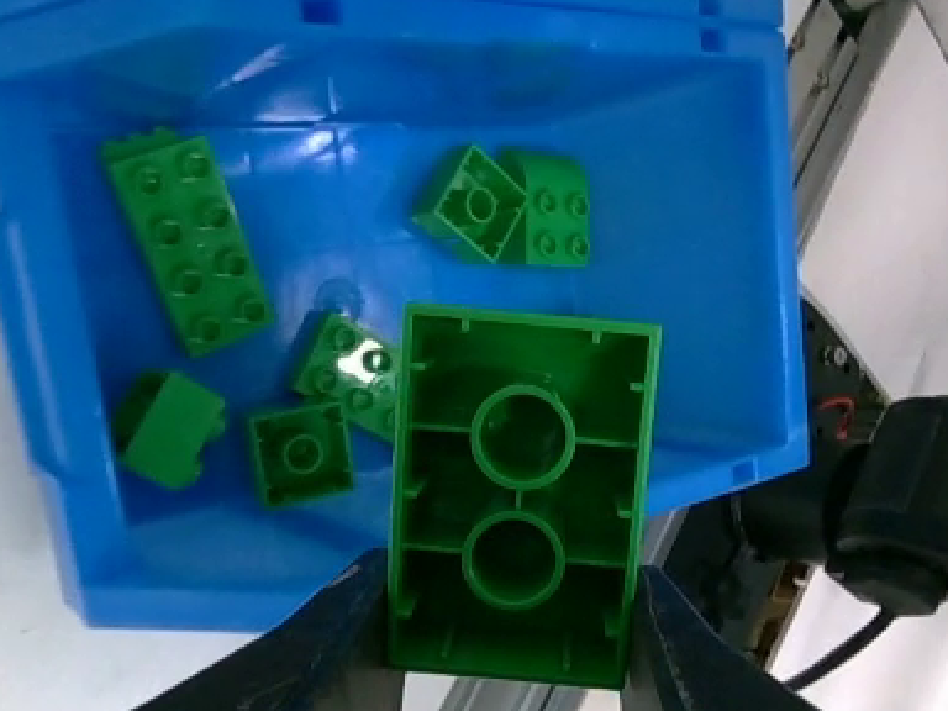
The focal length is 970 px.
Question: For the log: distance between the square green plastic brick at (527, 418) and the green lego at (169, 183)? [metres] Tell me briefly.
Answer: From the square green plastic brick at (527, 418) to the green lego at (169, 183) it is 0.219m.

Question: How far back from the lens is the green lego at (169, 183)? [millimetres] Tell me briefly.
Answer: From the lens, the green lego at (169, 183) is about 297mm away.

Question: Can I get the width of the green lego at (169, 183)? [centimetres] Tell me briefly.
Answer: The green lego at (169, 183) is roughly 3.0cm across.

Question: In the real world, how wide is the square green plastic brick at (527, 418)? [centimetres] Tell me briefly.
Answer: The breadth of the square green plastic brick at (527, 418) is about 3.2cm.

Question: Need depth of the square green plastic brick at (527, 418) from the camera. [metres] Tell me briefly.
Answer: The square green plastic brick at (527, 418) appears at a camera distance of 0.128m.

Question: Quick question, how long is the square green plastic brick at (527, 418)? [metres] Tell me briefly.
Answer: Measured end to end, the square green plastic brick at (527, 418) is approximately 0.048m.

